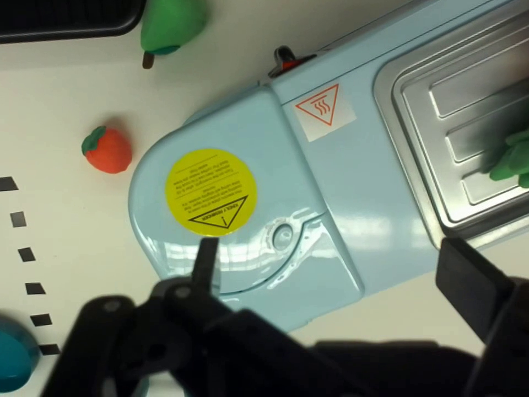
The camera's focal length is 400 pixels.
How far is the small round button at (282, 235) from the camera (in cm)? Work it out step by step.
Actual span ≈ 2.0 cm
Edge pixels: (279, 249), (285, 223)
Span in the image = √((285 − 279)² + (249 − 223)²) = 27 px
Depth = focal length × actual span / span in the image = 400 × 2.0 / 27 = 29.6 cm
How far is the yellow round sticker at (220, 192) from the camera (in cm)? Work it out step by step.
Actual span ≈ 6.4 cm
Edge pixels: (165, 192), (256, 192)
Span in the image = 256 − 165 = 91 px
Depth = focal length × actual span / span in the image = 400 × 6.4 / 91 = 28.1 cm
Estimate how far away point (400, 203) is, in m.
0.287
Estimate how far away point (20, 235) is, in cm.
52.6
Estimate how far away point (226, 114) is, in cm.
26.7
